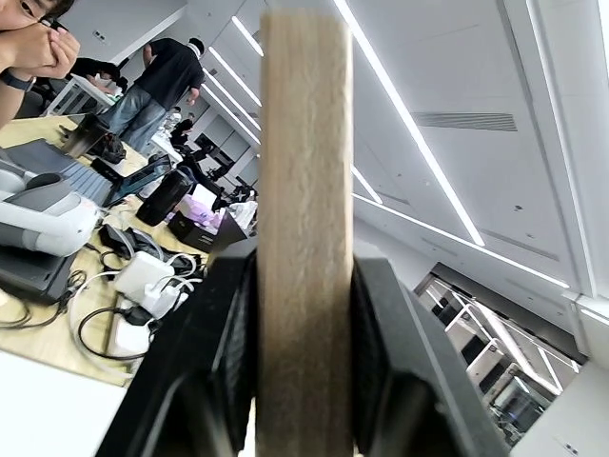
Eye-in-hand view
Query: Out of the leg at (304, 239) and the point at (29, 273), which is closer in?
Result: The leg at (304, 239) sits closer.
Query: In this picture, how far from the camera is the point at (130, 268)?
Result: Maybe 52.2 cm.
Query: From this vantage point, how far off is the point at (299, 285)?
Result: That's 6.8 cm.
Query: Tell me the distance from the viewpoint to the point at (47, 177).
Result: Roughly 49.7 cm from the viewpoint.
